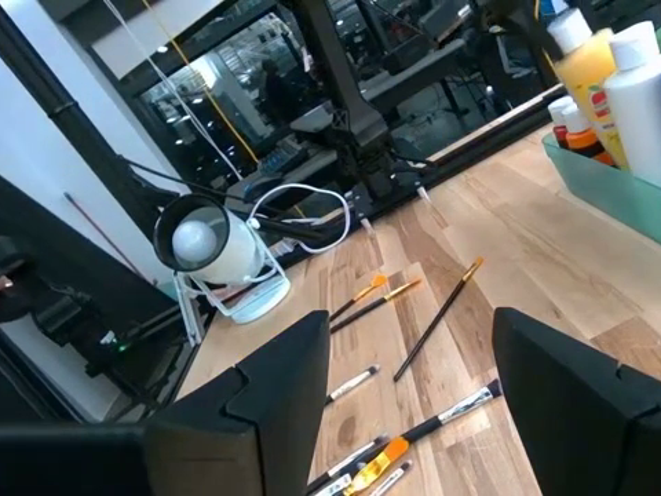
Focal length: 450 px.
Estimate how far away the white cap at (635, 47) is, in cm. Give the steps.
True size ~ 2.7 cm
Opposite edges: (629, 28), (641, 66)
Size in pixels = sqrt((641 - 629)**2 + (66 - 28)**2) = 40 px
Distance from the camera = focal length * true size / size in pixels = 450 * 2.7 / 40 = 30.4 cm
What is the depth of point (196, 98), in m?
3.58
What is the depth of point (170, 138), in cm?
364.4
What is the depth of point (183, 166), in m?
3.72
